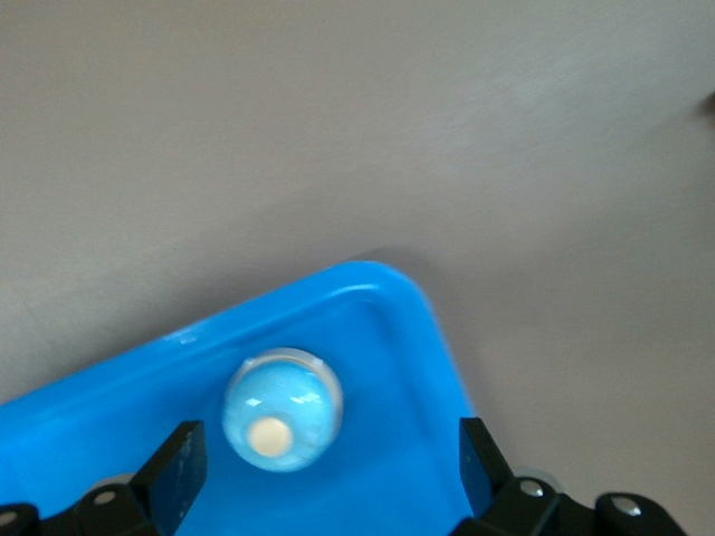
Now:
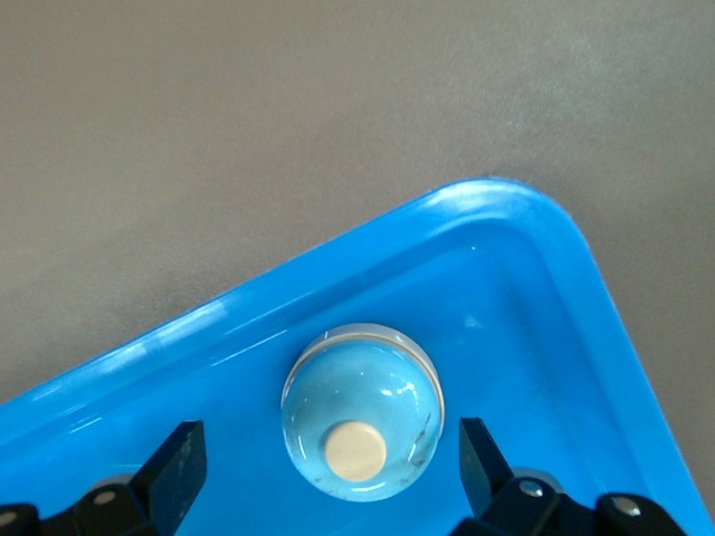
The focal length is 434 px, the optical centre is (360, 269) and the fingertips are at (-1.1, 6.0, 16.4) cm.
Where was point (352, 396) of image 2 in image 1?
[272, 401]
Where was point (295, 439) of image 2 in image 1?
[231, 427]
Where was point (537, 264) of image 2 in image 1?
[399, 319]
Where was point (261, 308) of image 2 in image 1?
[219, 336]
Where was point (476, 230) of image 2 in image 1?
[360, 294]
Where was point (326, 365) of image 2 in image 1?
[258, 378]
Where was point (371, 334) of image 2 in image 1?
[291, 357]
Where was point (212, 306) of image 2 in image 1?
[184, 331]
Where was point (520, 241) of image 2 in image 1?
[388, 304]
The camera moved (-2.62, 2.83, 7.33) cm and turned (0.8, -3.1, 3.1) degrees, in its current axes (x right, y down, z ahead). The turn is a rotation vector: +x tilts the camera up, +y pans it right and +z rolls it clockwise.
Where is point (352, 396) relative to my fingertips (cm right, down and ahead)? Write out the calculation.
In image 1: (272, 401)
Lens distortion: small
Without the rotation = (272, 401) rotated by (-0.8, 3.1, -3.1) degrees = (303, 410)
Shift in x = 303 - 352 = -49 px
Pixels from centre = 303 - 360 = -57 px
Depth = (focal length · move right - pixels from centre · move ahead) / shift = (434 · (-2.62) - (-57) · 7.33) / (-49) = (-1137.08 - (-417.81)) / (-49) = -719.27 / (-49) = 14.7 cm
Right of the camera = (x - centre x) · depth / focal length = (352 - 360) · 14.7 / 434 = -0.3 cm
Down from the camera = (y - centre y) · depth / focal length = (396 - 269) · 14.7 / 434 = 4.3 cm
Offset = (right, down, depth) - fingertips = (-0.3, 4.3, 14.7) - (-1.1, 6.0, 16.4) = (0.8, -1.7, -1.7) cm
Would the fingertips close on that exact spot? no
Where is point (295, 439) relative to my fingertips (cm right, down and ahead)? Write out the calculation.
In image 1: (231, 427)
Lens distortion: small
Without the rotation = (231, 427) rotated by (-0.8, 3.1, -3.1) degrees = (264, 438)
Shift in x = 264 - 295 = -31 px
Pixels from centre = 264 - 360 = -96 px
Depth = (focal length · move right - pixels from centre · move ahead) / shift = (434 · (-2.62) - (-96) · 7.33) / (-31) = (-1137.08 - (-703.68)) / (-31) = -433.4 / (-31) = 14.0 cm
Right of the camera = (x - centre x) · depth / focal length = (295 - 360) · 14.0 / 434 = -2.1 cm
Down from the camera = (y - centre y) · depth / focal length = (439 - 269) · 14.0 / 434 = 5.5 cm
Offset = (right, down, depth) - fingertips = (-2.1, 5.5, 14.0) - (-1.1, 6.0, 16.4) = (-1.0, -0.5, -2.4) cm
Would the fingertips close on that exact spot? yes
